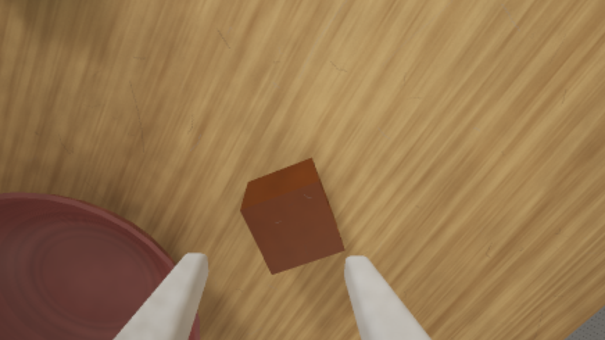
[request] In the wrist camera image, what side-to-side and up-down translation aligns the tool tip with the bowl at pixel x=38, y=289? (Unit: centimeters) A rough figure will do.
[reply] 17 centimeters to the left and 9 centimeters down.
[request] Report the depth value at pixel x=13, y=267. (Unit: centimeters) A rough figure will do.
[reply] Roughly 23 centimeters.
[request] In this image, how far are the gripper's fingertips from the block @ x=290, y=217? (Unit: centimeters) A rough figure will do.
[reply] Roughly 6 centimeters.
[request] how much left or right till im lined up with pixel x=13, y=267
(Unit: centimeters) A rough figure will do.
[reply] 18 centimeters to the left.
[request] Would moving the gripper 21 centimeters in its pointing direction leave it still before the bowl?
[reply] No.
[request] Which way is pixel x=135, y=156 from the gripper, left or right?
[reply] Left.
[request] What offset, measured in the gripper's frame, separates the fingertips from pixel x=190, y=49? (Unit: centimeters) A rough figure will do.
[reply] 5 centimeters to the left, 6 centimeters up and 11 centimeters forward.
